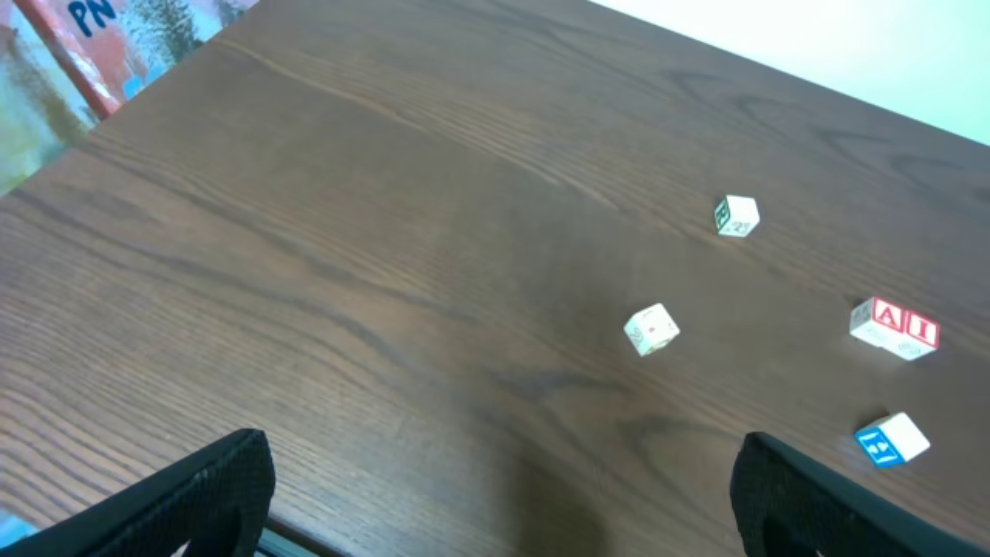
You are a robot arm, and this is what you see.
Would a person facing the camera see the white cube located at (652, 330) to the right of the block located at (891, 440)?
yes

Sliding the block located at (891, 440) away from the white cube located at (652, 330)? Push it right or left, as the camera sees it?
right

